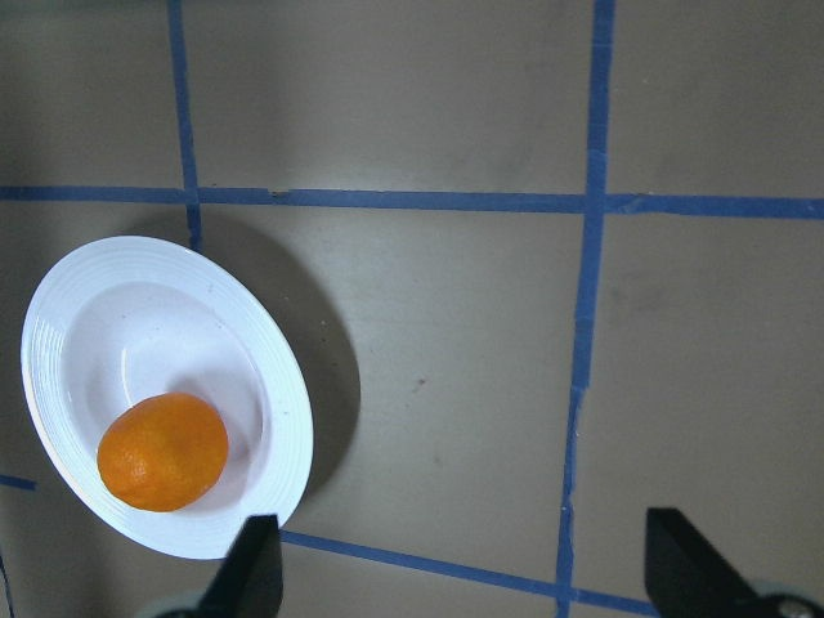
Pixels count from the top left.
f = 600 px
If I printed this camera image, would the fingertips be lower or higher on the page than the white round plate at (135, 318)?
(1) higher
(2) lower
(2) lower
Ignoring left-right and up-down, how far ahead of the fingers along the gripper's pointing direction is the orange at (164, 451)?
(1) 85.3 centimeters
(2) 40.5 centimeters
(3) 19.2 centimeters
(3) 19.2 centimeters
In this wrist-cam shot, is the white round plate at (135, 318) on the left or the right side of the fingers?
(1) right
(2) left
(2) left
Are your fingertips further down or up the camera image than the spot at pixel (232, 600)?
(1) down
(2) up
(2) up
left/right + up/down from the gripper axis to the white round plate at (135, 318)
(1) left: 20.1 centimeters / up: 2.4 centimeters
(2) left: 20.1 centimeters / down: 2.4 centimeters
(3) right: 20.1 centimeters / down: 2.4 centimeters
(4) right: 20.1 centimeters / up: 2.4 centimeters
(1) left: 20.1 centimeters / up: 2.4 centimeters
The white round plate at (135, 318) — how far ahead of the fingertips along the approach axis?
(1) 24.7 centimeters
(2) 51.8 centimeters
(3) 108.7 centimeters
(1) 24.7 centimeters
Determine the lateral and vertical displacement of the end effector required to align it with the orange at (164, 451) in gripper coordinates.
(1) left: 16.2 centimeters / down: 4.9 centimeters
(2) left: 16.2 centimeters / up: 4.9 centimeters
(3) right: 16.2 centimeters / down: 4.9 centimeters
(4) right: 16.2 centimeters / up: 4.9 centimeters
(1) left: 16.2 centimeters / down: 4.9 centimeters
